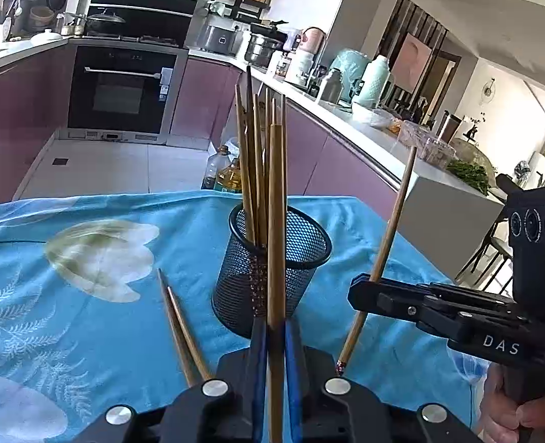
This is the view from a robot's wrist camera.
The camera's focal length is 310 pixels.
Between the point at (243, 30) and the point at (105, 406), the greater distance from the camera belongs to the point at (243, 30).
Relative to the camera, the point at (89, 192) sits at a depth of 1.56 m.
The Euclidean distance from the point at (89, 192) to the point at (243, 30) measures 1.84 m.
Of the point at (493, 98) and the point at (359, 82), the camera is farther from the point at (493, 98).
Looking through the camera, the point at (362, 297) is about 0.18 m away.
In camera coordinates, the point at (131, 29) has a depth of 1.97 m.
